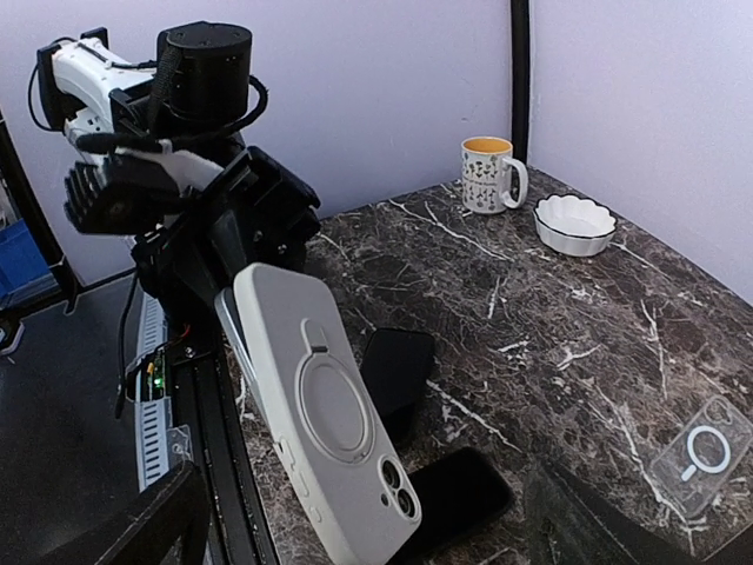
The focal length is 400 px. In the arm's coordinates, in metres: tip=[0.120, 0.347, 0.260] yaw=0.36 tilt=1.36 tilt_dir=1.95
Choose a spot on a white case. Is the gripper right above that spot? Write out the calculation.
White case: at (333, 447)
Going straight down, the gripper lands at: (383, 558)
Offset right in the picture ≈ -0.020 m
Offset up in the picture ≈ 0.044 m
Picture right, in the arm's axes = (cos(yaw), sin(yaw)) = (cos(0.36), sin(0.36)) = (0.936, 0.352)
Picture up, in the arm's axes = (-sin(yaw), cos(yaw)) = (-0.352, 0.936)
Move = offset right · picture right + offset up · picture up = -0.020 · (0.936, 0.352) + 0.044 · (-0.352, 0.936) = (-0.034, 0.034) m
Goal = tip + move = (0.120, 0.347) + (-0.034, 0.034) = (0.086, 0.381) m
Distance to move = √((-0.034)² + 0.034²) = 0.048 m
Lined up (within 0.02 m)? 0.048 ≥ 0.02, so no
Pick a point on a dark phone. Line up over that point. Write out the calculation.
Dark phone: at (464, 494)
Going straight down, the gripper lands at: (383, 558)
Offset right in the picture ≈ 0.062 m
Offset up in the picture ≈ 0.092 m
Picture right, in the arm's axes = (cos(yaw), sin(yaw)) = (cos(0.36), sin(0.36)) = (0.936, 0.352)
Picture up, in the arm's axes = (-sin(yaw), cos(yaw)) = (-0.352, 0.936)
Move = offset right · picture right + offset up · picture up = 0.062 · (0.936, 0.352) + 0.092 · (-0.352, 0.936) = (0.026, 0.108) m
Goal = tip + move = (0.120, 0.347) + (0.026, 0.108) = (0.146, 0.455) m
Distance to move = √(0.026² + 0.108²) = 0.111 m
Lined up before the move (within 0.02 m)? 0.111 ≥ 0.02, so no
